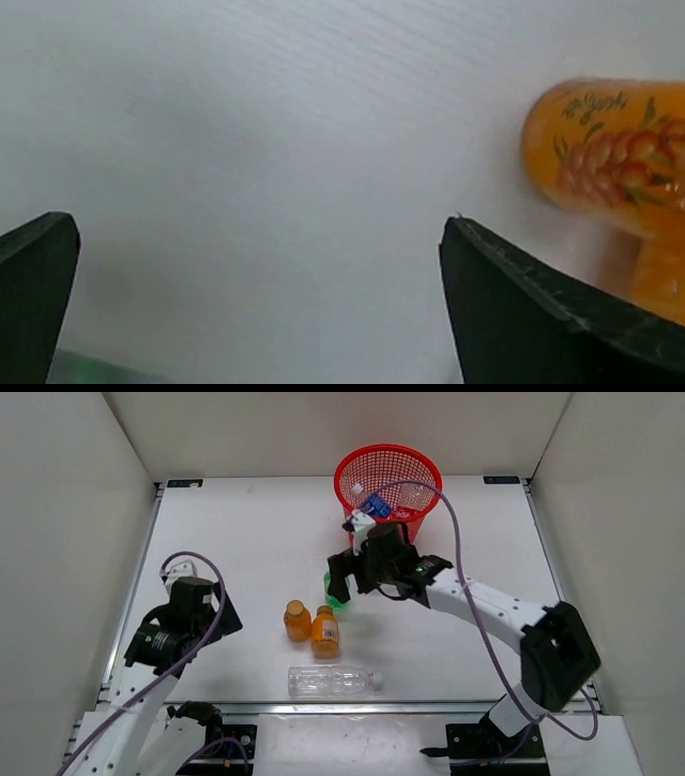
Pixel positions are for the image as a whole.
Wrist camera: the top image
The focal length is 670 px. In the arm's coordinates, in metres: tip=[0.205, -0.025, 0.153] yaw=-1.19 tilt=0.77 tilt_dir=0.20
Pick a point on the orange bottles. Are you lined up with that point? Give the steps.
Orange bottles: pixel (632, 149)
Going straight down, the gripper lands at: (215, 150)
Gap right in the picture: about 0.145 m
Gap up in the picture: about 0.007 m
Picture right, in the arm's axes = (cos(yaw), sin(yaw)) = (cos(-1.19), sin(-1.19)) = (0.372, -0.928)
Picture up, in the arm's axes = (-sin(yaw), cos(yaw)) = (0.928, 0.372)
Move = gap right * picture right + gap up * picture up = 0.145 * (0.372, -0.928) + 0.007 * (0.928, 0.372) = (0.060, -0.132) m
New position = tip + move = (0.205, -0.025) + (0.060, -0.132) = (0.265, -0.157) m
Distance to move = sqrt(0.060^2 + (-0.132)^2) = 0.145 m
Lined up (within 0.02 m)? 0.145 >= 0.02, so no
